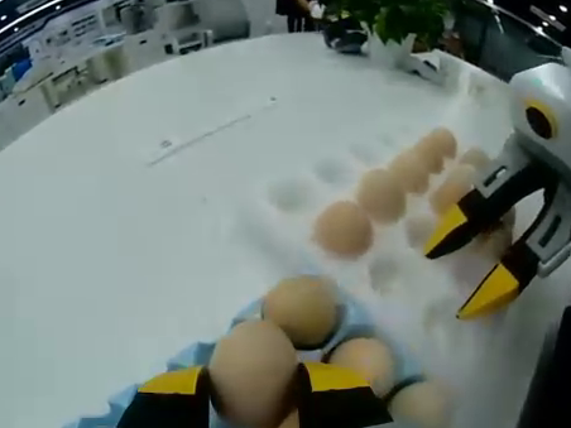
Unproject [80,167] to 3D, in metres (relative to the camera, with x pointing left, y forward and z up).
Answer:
(0.312, 0.322, 0.082)

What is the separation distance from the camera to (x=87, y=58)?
176.0 cm

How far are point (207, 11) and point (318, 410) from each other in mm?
2801

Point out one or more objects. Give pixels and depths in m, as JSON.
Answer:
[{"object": "egg", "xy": [252, 374], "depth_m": 0.089}, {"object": "table", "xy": [113, 224], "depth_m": 0.241}]

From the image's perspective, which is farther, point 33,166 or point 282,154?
point 33,166

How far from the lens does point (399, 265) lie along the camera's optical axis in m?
0.18

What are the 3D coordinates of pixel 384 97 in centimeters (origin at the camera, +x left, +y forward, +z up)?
(-20.4, 47.8, 23.4)

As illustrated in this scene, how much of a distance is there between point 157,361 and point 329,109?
419 millimetres

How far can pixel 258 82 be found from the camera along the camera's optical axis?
0.51m

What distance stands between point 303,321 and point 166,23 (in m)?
3.16

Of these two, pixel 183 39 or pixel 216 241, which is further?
pixel 183 39

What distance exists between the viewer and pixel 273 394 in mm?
87

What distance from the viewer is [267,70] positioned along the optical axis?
579 millimetres

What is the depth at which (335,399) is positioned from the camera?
0.07m

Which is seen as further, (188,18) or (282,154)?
(188,18)

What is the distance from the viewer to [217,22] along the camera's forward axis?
201.5cm

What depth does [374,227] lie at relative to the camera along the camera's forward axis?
0.20 meters

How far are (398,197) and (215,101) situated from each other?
1.214ft
